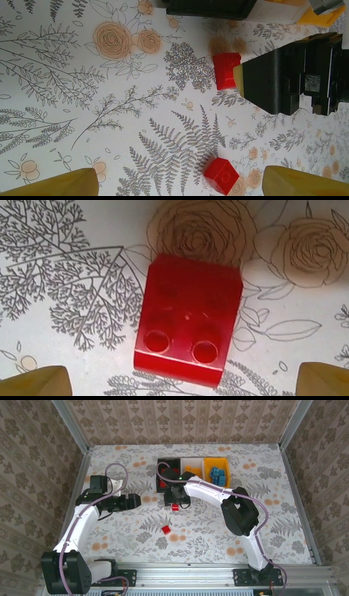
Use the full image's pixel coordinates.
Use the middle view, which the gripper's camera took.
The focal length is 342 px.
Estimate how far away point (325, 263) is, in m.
0.123
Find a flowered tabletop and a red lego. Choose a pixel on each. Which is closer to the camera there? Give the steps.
Flowered tabletop: at (29, 258), depth: about 13.6 cm
Red lego: at (189, 319), depth: about 11.2 cm
Comparison: 11.2 < 13.6
Closer to the camera: red lego
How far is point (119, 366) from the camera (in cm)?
14.1
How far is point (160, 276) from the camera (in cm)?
11.2
